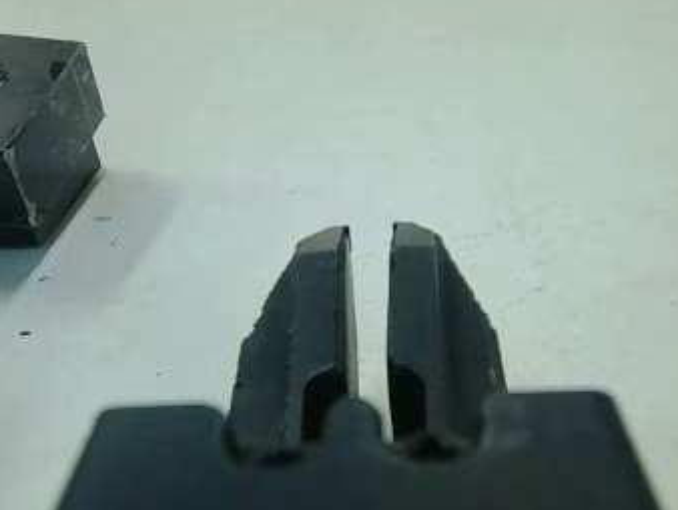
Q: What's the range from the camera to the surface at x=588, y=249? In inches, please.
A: ~6.2 in.
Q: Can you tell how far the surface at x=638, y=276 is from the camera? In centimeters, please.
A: ~14.9 cm.
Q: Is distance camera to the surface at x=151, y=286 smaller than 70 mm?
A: No.
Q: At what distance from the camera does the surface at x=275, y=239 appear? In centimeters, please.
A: ~17.1 cm.
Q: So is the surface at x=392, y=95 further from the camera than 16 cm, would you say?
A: Yes.
